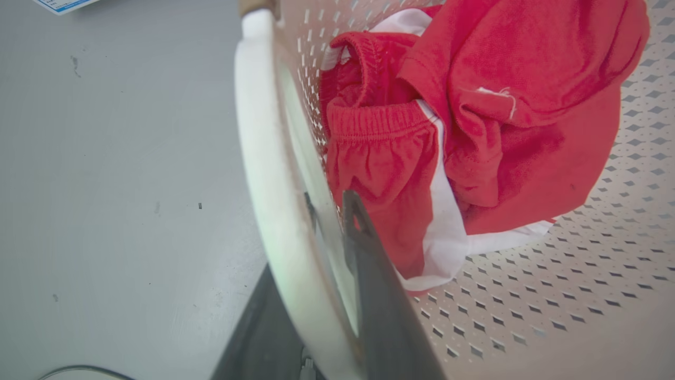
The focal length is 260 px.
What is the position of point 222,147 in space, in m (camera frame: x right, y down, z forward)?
(-0.197, -0.059, 0.444)

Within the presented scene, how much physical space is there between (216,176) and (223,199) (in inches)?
1.64

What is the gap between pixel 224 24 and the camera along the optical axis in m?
0.44

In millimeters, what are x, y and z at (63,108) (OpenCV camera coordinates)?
(-484, -129, 430)

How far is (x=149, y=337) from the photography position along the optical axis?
421 millimetres

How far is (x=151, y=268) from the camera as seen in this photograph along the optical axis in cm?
43.3

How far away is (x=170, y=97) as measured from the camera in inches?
17.35

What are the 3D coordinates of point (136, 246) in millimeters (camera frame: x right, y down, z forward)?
(-345, 111, 434)

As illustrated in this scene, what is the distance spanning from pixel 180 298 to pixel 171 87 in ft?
1.20

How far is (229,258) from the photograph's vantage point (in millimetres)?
440

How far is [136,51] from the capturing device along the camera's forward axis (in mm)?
436

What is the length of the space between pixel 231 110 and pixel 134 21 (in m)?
0.23

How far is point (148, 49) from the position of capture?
0.44 m

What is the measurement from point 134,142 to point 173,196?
4.56 inches

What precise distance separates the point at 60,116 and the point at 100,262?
0.27 meters

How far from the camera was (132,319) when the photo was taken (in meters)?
0.42

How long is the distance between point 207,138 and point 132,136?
133 mm

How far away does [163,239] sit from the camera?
0.44 meters
